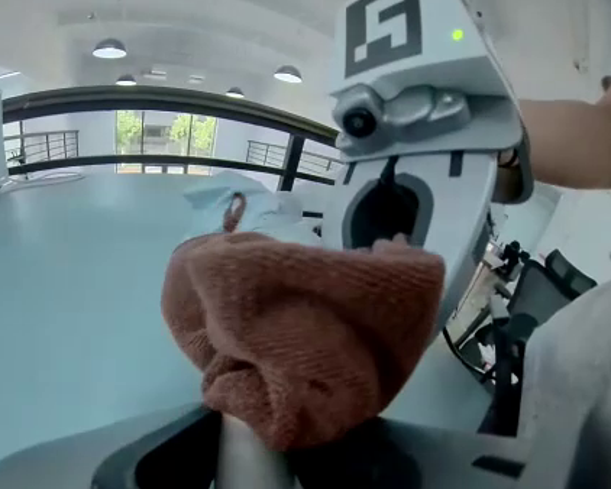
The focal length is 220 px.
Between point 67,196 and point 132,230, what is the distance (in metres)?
0.256

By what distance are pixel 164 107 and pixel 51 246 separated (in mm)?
659

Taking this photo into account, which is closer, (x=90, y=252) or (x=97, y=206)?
(x=90, y=252)

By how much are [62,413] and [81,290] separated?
10.8 cm

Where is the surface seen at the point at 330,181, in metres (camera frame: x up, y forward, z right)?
(0.333, 1.191, 0.137)

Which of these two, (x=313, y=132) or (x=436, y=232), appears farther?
(x=313, y=132)

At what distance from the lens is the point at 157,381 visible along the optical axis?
0.084 metres

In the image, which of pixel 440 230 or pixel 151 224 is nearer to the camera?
pixel 440 230

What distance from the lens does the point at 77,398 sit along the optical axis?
0.054 metres

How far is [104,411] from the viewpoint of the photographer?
0.057m

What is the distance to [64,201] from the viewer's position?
0.251m

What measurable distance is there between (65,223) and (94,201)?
105 mm

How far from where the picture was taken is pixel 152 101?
55.5 centimetres

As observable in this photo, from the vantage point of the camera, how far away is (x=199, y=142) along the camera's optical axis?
4828 mm

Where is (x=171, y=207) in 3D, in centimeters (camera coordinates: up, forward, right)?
(7.3, 33.4, -22.4)

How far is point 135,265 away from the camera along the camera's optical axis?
168 millimetres

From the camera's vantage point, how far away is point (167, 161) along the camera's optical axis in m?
0.681
